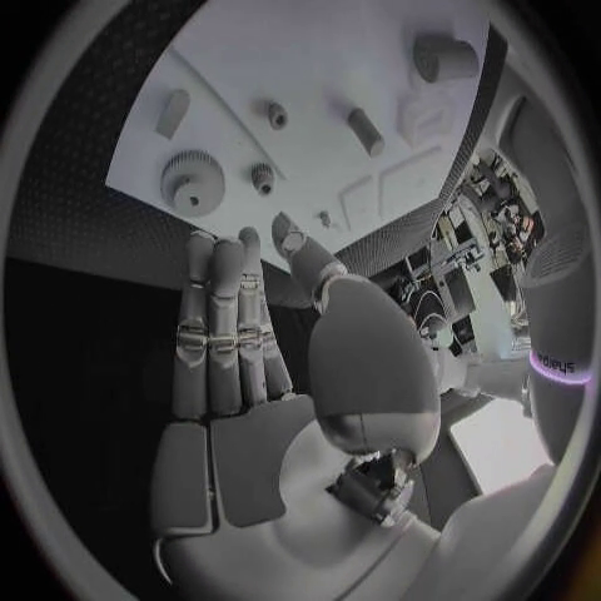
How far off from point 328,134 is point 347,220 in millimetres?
167

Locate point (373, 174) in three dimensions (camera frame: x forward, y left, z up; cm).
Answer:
(19.1, -10.6, 13.6)

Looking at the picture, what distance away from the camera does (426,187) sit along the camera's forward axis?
0.774 feet

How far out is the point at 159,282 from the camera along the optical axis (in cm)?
24.3

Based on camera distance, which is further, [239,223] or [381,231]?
[381,231]

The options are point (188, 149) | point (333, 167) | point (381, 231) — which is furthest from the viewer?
point (381, 231)

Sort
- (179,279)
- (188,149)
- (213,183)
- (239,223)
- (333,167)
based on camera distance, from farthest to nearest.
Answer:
1. (179,279)
2. (239,223)
3. (333,167)
4. (213,183)
5. (188,149)

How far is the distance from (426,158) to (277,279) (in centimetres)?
37.2

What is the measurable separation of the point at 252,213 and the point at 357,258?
1.209ft

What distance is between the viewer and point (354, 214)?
262 millimetres

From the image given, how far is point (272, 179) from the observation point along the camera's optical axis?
0.15 metres

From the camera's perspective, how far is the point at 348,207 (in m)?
0.24

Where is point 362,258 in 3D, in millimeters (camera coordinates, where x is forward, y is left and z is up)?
(496, -209, 102)

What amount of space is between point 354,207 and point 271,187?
149 mm

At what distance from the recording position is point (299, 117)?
0.344ft

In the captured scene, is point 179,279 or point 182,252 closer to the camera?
point 182,252

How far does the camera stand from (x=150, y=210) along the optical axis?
132mm

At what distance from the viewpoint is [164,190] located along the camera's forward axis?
0.358 ft

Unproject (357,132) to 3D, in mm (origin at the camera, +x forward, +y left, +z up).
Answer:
(109, -52, 112)

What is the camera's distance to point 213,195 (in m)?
0.14

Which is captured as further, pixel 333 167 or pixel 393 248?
pixel 393 248

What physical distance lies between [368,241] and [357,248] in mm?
33

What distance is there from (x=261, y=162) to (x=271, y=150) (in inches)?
0.81
